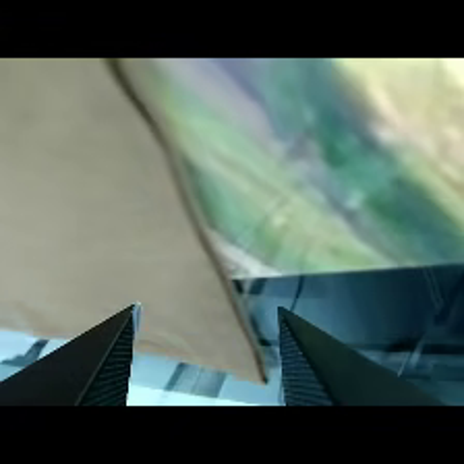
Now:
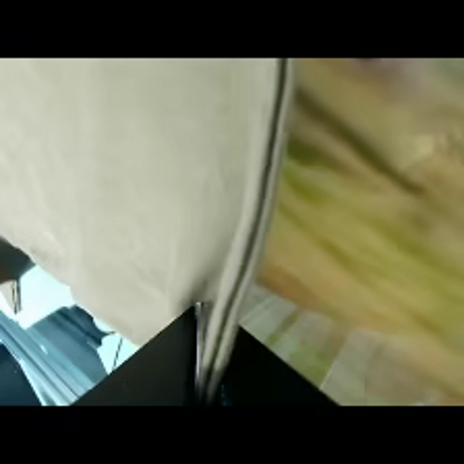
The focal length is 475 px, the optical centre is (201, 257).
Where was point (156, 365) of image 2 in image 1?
on the gripper
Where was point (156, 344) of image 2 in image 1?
on the gripper
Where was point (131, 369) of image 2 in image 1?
on the gripper
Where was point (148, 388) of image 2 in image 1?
on the gripper
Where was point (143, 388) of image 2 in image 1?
on the gripper
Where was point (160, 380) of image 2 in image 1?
on the gripper
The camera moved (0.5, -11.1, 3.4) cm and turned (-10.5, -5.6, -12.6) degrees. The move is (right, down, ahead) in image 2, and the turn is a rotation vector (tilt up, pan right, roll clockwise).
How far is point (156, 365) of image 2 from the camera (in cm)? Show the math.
Same point in image 1: it moves with the camera, so can't triangulate
Depth ≈ 14.3 cm
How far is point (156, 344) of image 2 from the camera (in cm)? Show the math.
Same point in image 1: it moves with the camera, so can't triangulate
Depth ≈ 15.7 cm
